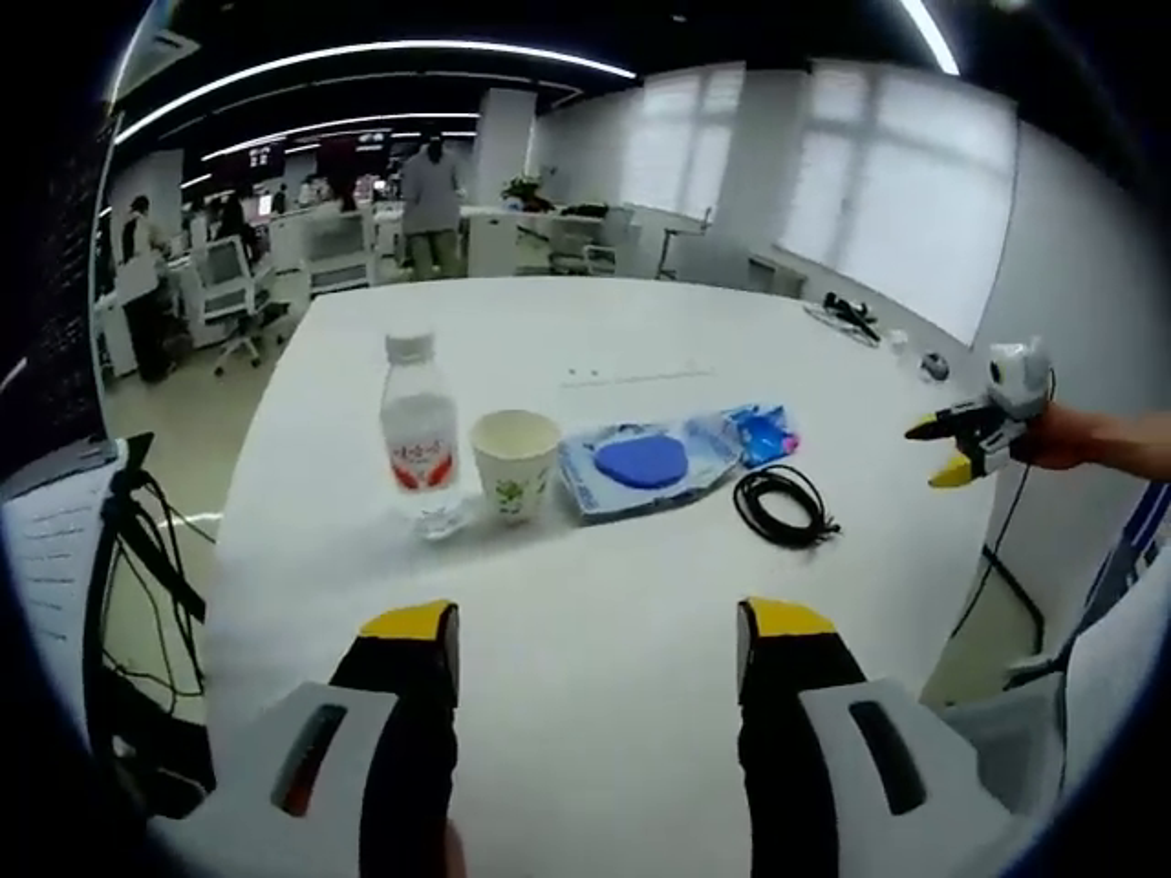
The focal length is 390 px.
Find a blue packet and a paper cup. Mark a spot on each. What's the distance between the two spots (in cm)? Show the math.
Blue packet: at (756, 436), depth ≈ 49.6 cm
Paper cup: at (515, 461), depth ≈ 28.3 cm
Gap across the image ≈ 27.7 cm
Depth gap = 49.6 − 28.3 = 21.3 cm
Straight-line distance = √(gap across the image² + depth gap²) = √(27.7² + 21.3²) = 34.9 cm
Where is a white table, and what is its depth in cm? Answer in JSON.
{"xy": [604, 732], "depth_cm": 19.8}
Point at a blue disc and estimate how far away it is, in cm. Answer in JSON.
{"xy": [641, 461], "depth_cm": 40.9}
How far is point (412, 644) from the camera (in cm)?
7.4
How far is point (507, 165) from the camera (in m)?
5.005
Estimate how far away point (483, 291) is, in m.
0.849
